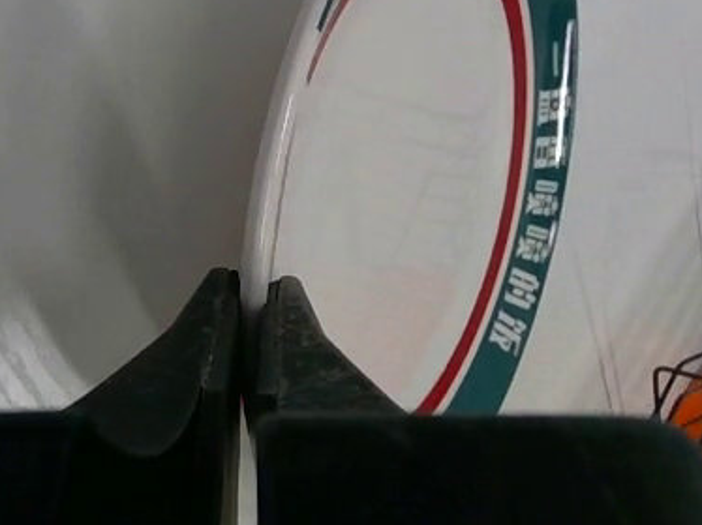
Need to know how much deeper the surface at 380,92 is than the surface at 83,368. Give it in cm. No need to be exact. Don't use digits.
four centimetres
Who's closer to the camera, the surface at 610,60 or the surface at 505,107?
the surface at 505,107
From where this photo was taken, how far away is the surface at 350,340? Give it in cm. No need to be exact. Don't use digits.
twenty-one centimetres
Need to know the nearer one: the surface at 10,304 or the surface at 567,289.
the surface at 10,304
